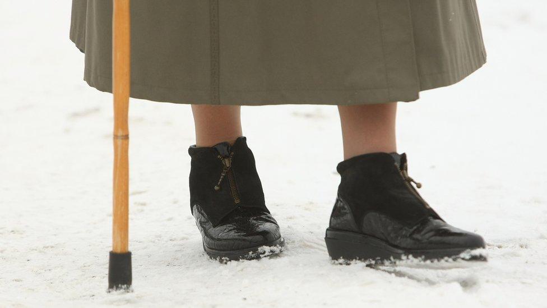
Q1. Depth reading at the patent leather toe cap located at (x=238, y=229)?
[1] 14 ft [2] 23 ft [3] 5 ft [4] 9 ft
A1. [3]

Q2. Depth reading at the black ankle boot located at (x=389, y=215)? Round it.
A2. 5 ft

Q3. Depth reading at the thick black sole located at (x=383, y=249)?
[1] 10 ft [2] 5 ft [3] 2 ft [4] 1 ft
A3. [2]

Q4. Estimate which is larger: the black ankle boot located at (x=389, y=215) or the patent leather toe cap located at (x=238, y=229).
[1] the black ankle boot [2] the patent leather toe cap
A4. [1]

